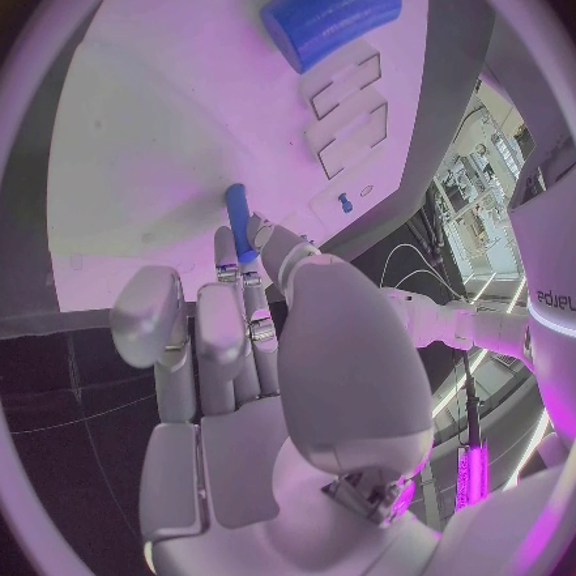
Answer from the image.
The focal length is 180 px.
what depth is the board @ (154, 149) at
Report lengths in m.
The board @ (154, 149) sits about 0.076m away.

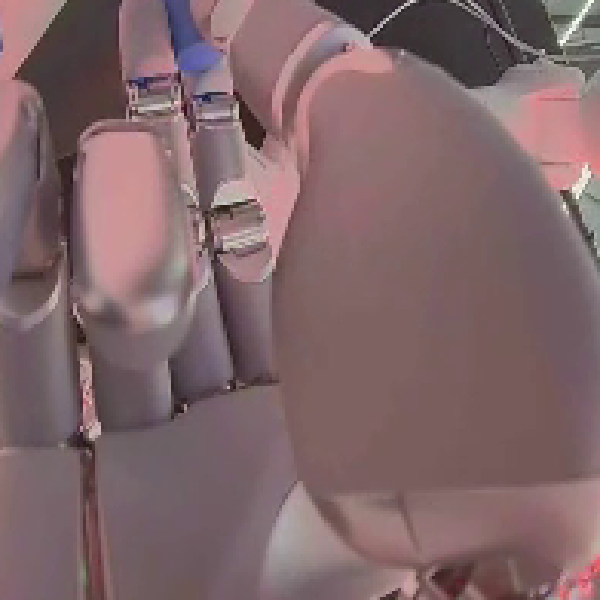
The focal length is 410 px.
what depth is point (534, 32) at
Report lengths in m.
Point (534, 32) sits about 1.160m away.

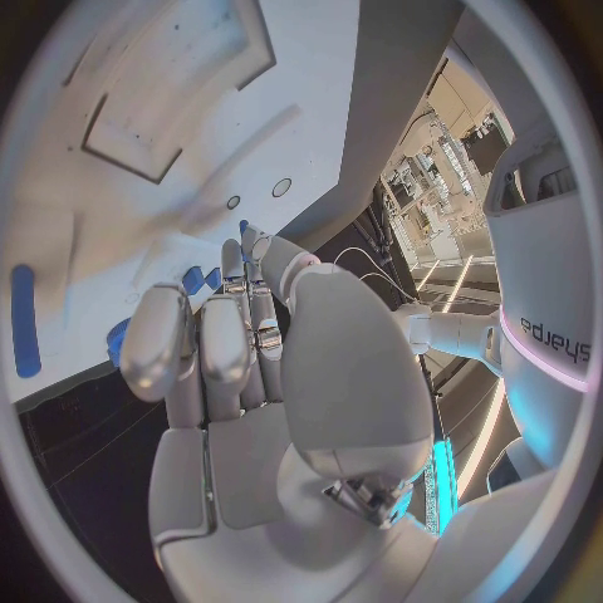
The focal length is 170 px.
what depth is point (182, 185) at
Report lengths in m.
Point (182, 185) sits about 0.083m away.

